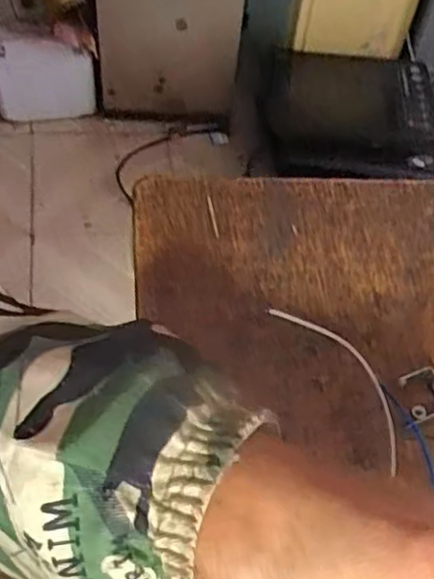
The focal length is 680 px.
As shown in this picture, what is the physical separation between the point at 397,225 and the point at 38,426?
0.24 meters

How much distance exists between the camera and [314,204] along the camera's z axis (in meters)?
0.38

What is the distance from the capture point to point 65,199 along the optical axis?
136.7cm

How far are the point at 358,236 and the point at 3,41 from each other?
3.660ft

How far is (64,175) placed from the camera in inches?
54.92

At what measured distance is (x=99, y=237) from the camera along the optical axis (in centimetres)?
136.5

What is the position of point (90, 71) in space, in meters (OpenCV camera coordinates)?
(-0.239, -0.408, 1.365)

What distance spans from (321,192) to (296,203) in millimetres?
18

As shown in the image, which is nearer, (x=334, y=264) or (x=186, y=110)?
(x=334, y=264)

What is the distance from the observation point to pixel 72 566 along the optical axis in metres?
0.22

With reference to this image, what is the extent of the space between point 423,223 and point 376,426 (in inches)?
5.17

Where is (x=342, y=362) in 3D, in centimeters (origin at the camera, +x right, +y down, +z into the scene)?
(6.3, 3.7, 33.6)

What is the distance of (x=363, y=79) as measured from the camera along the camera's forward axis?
1359 mm

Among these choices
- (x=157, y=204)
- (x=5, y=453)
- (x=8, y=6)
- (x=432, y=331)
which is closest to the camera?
(x=5, y=453)

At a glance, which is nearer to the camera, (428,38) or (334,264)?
(334,264)

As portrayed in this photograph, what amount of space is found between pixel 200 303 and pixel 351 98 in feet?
3.62

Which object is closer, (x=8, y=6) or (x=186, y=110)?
(x=8, y=6)

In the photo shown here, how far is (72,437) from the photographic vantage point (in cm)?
21.9

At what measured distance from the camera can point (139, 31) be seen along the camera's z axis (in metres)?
1.28

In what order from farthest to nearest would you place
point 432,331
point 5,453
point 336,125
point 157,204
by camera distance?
1. point 336,125
2. point 157,204
3. point 432,331
4. point 5,453

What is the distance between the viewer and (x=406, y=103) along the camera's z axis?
4.476 feet

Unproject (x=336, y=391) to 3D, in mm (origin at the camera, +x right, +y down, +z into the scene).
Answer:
(59, 51, 329)

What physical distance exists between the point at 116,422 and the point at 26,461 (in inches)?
1.28
